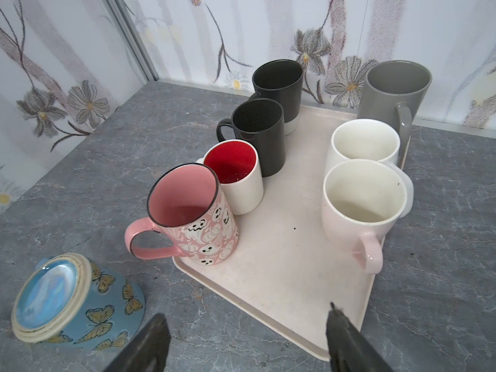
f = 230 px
fingertips to the white mug @ (231,157): 29.2 centimeters.
the blue butterfly mug @ (77,307) distance from fingertips: 21.9 centimeters.
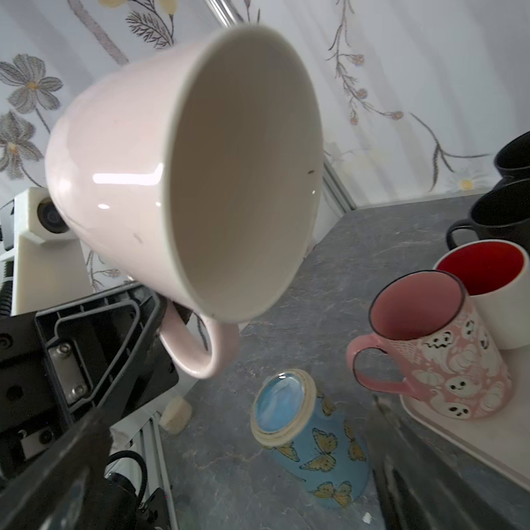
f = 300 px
fingertips to the white mug @ (491,263): 37.1 centimeters.
the cream mug @ (143,181) distance from fingertips: 7.4 centimeters.
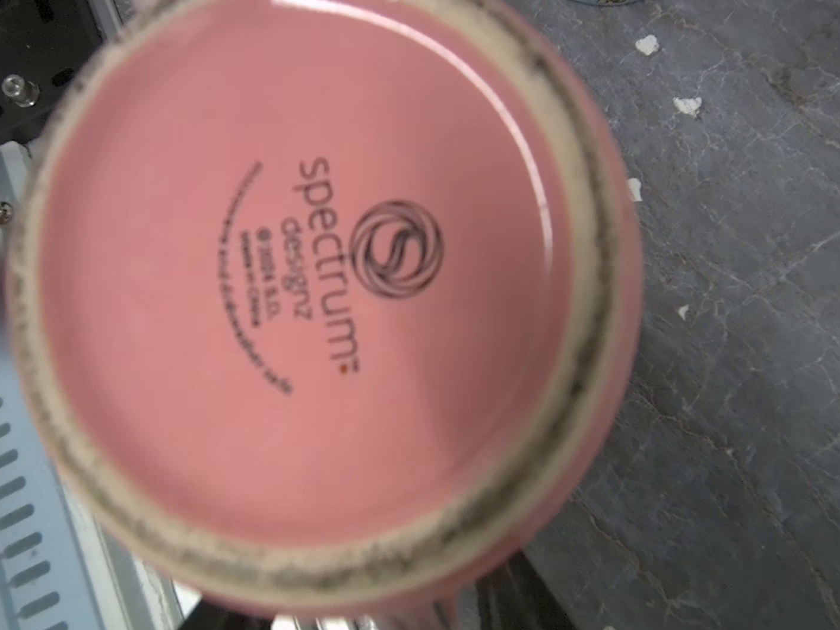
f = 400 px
fingertips to the mug @ (325,279): 7.0 centimeters.
